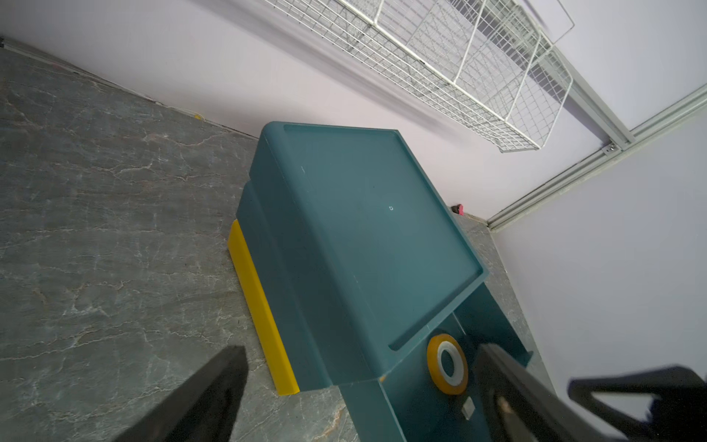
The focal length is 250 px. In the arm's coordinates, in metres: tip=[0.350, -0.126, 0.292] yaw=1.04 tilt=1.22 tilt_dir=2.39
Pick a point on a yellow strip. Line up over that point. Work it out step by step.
Yellow strip: at (273, 348)
Going straight down, the gripper lands at: (229, 409)
Error right in the image ≈ 0.023 m
Error up in the image ≈ 0.051 m
Image right, in the arm's axes = (cos(yaw), sin(yaw)) = (cos(1.04), sin(1.04)) = (0.506, 0.862)
Image up, in the arm's axes = (-sin(yaw), cos(yaw)) = (-0.862, 0.506)
Move = error right × image right + error up × image up = 0.023 × (0.506, 0.862) + 0.051 × (-0.862, 0.506) = (-0.032, 0.046) m
New position = tip + move = (0.350, -0.126) + (-0.032, 0.046) = (0.318, -0.080) m
Distance to move = √((-0.032)² + 0.046²) = 0.056 m
Already lined up (within 0.02 m)? 0.056 ≥ 0.02, so no
